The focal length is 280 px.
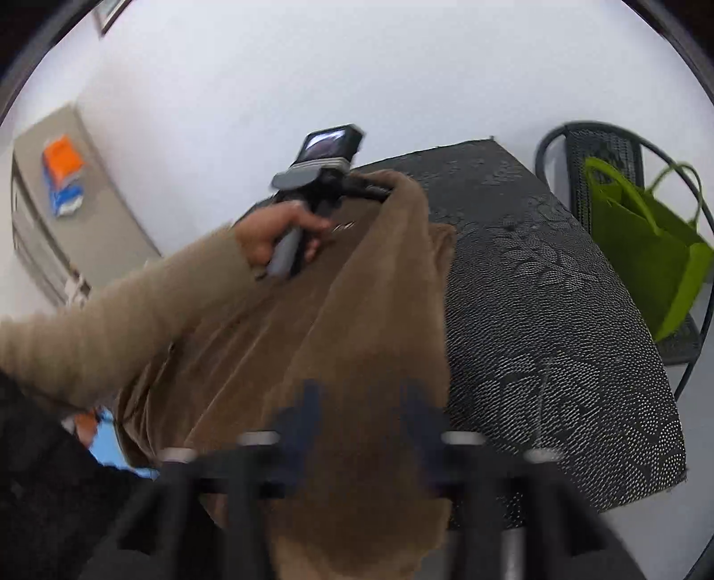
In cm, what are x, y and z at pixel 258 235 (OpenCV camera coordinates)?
(-12.0, -8.7, 30.4)

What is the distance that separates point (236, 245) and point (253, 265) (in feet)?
0.12

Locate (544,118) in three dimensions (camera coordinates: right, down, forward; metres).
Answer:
(0.522, -0.538, 0.509)

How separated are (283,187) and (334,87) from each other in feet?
1.81

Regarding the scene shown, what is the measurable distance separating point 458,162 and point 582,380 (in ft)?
1.70

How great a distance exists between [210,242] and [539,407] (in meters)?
0.34

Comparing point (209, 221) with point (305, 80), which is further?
point (209, 221)

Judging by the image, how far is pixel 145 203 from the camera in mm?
951

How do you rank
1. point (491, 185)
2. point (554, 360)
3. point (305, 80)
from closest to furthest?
point (554, 360), point (491, 185), point (305, 80)

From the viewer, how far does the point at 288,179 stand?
33.3cm

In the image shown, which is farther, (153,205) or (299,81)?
(153,205)

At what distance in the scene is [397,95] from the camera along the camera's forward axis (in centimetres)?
59.7

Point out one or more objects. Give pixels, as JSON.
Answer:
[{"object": "beige cabinet", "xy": [75, 214]}, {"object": "bright green bag", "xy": [643, 241]}, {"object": "black mesh chair", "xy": [603, 147]}, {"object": "garment", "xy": [357, 312]}]

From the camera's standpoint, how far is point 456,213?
1.116 feet

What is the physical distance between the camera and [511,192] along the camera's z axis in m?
0.33

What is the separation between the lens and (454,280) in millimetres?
251

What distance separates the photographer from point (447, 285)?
0.25 m

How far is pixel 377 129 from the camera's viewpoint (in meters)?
0.69
